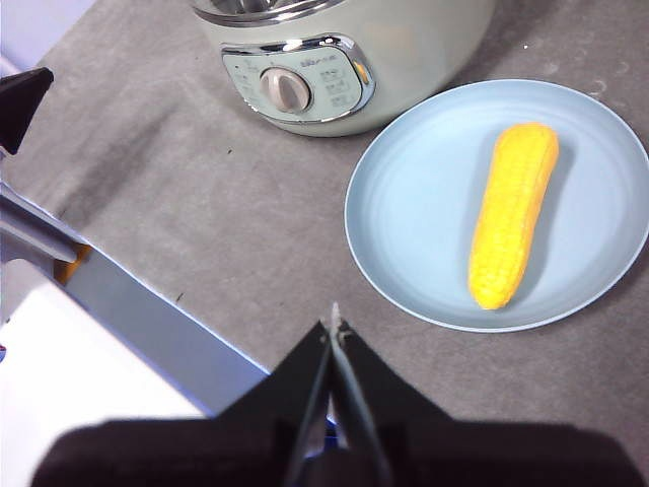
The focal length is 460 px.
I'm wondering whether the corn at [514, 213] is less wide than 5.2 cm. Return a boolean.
true
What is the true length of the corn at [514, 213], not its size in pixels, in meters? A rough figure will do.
0.13 m
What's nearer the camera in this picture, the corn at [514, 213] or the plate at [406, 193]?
the corn
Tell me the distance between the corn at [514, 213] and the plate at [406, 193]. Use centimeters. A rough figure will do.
10 cm
